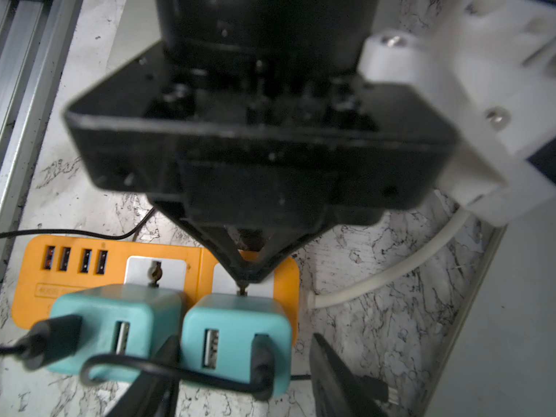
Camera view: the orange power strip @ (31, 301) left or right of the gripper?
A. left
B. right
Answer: A
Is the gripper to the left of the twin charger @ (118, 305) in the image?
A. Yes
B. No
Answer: B
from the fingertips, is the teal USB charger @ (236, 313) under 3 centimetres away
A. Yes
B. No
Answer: A
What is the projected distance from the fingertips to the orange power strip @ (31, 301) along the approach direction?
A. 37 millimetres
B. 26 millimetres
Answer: A
